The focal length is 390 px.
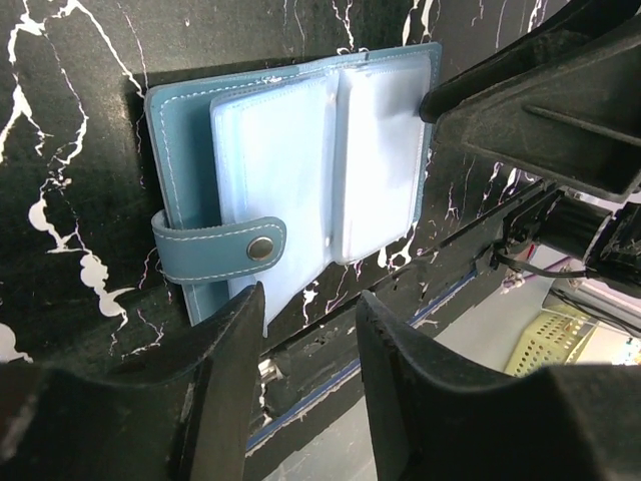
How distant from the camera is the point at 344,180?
0.181 metres

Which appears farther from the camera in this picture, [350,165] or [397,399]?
[350,165]

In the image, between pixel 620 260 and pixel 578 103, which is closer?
pixel 578 103

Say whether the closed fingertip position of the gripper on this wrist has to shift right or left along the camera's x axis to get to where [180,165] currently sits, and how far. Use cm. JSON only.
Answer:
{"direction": "left", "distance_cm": 4.0}

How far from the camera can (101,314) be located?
0.142 meters

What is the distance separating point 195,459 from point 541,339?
2.601 feet

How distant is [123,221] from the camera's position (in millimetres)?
133

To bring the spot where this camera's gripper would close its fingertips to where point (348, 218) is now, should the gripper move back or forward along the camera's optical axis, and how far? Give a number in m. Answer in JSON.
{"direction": "forward", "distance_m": 0.045}

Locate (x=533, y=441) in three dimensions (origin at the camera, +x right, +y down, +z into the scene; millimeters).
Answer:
(19, 17, 34)

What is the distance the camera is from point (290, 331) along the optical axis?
8.94 inches

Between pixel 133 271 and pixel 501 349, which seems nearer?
pixel 133 271

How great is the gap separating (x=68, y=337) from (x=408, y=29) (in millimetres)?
193

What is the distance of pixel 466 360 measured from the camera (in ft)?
0.261

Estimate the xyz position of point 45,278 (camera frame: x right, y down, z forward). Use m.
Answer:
(-0.085, 0.011, 0.123)

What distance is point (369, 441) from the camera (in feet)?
1.351

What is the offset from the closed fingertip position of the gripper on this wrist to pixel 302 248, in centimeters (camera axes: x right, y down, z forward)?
(-0.3, -1.7, 2.9)

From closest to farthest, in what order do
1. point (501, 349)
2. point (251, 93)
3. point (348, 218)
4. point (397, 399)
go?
point (397, 399) → point (251, 93) → point (348, 218) → point (501, 349)

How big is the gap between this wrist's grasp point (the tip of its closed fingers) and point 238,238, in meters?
0.038

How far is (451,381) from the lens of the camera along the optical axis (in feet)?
0.204

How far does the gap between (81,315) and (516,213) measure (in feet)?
1.278

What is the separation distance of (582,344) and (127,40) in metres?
0.859

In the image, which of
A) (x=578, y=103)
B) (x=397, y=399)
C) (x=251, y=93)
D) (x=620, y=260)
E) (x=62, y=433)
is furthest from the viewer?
(x=620, y=260)

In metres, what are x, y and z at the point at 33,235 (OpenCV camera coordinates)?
(-0.084, -0.002, 0.116)

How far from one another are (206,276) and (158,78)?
0.063m

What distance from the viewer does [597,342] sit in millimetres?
758

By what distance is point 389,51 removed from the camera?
17.8 centimetres

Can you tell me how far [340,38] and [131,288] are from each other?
0.128m
